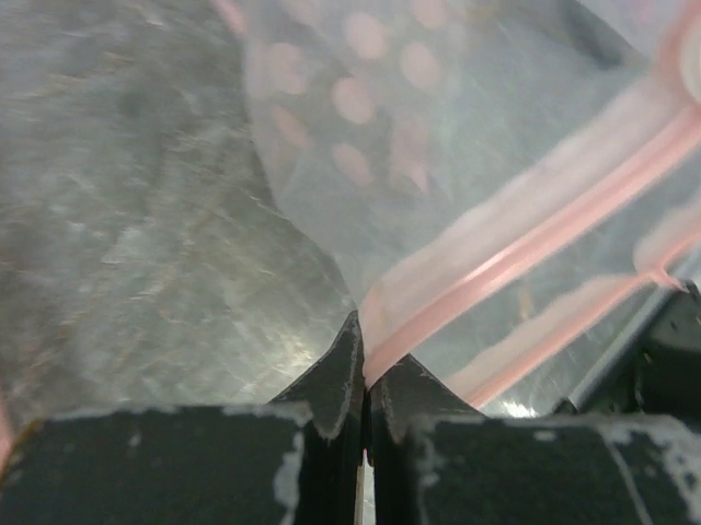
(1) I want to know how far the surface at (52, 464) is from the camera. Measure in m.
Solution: 0.032
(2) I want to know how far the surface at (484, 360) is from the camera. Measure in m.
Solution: 0.307
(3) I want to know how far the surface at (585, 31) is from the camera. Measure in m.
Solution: 0.360
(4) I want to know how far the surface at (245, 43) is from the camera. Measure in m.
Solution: 0.247
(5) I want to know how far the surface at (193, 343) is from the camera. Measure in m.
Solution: 0.232
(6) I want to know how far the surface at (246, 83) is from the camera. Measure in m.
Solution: 0.246
